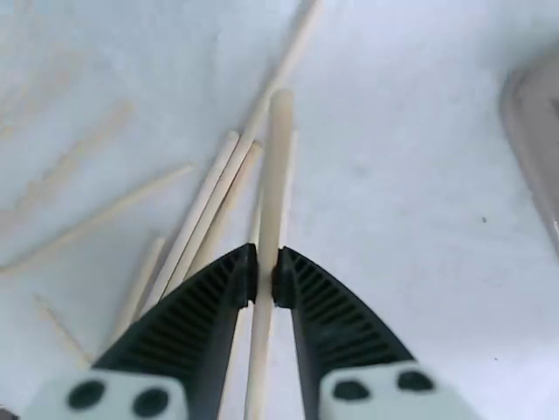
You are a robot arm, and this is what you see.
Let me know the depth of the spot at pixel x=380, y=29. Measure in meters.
around 0.168 m

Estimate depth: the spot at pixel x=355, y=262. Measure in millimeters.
around 193 mm

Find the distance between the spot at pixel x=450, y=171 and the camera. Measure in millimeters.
around 180 mm

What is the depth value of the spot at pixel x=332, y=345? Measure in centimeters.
around 9.0 cm

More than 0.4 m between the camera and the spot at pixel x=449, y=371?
no

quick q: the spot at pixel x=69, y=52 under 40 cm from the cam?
yes

